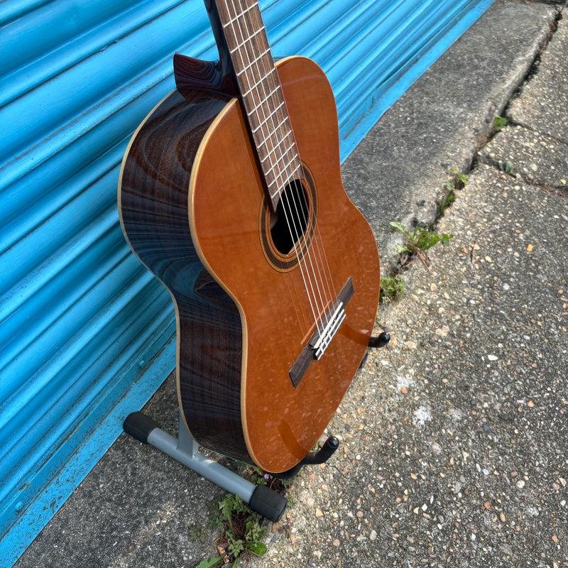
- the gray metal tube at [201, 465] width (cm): 2.4
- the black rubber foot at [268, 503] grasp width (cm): 3.9
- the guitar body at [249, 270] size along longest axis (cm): 50.8
